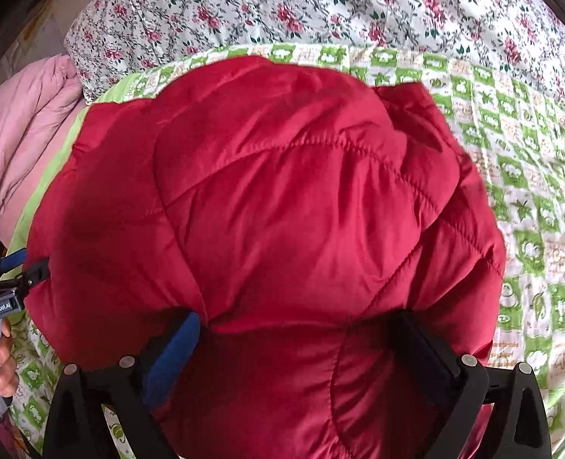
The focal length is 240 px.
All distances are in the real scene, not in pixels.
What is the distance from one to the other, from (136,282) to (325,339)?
0.09m

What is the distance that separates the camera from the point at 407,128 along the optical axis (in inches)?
5.08

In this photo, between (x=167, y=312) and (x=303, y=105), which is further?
(x=303, y=105)

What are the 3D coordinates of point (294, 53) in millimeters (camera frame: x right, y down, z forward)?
(14, -277, 294)

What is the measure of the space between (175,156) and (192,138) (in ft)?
0.05

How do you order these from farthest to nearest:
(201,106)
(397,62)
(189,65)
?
(189,65), (397,62), (201,106)

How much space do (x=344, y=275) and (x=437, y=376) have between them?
2.04 inches

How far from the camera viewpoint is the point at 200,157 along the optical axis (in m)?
0.11

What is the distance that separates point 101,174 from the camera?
0.12 m

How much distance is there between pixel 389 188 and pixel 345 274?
4.3 centimetres

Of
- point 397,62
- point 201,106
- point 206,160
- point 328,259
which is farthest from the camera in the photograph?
point 397,62

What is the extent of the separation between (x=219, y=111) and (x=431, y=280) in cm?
14.5

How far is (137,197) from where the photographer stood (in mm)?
109

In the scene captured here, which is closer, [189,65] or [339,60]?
[339,60]

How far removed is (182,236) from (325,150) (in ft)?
0.24

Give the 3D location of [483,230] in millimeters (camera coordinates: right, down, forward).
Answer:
(93, -1, 80)

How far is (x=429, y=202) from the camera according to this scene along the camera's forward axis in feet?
0.30

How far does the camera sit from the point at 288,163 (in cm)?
10.0

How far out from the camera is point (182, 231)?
3.80 inches

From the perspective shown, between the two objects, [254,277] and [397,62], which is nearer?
[254,277]

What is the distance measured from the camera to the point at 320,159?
0.10 m

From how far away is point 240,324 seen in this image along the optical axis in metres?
0.09

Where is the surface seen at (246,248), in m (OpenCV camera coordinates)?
(-0.014, 0.007, 0.088)
